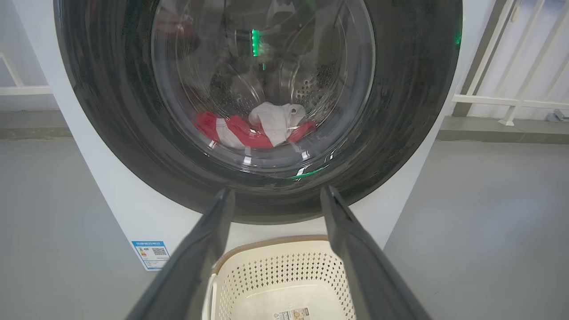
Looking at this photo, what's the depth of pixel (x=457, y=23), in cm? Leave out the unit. 23.3
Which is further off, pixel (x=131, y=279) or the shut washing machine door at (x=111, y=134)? pixel (x=131, y=279)
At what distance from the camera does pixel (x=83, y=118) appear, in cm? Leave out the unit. 28.8
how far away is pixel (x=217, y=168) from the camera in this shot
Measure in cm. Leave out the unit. 34.3
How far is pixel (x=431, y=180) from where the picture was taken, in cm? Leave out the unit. 87.7
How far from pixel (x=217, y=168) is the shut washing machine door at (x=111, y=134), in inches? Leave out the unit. 5.8
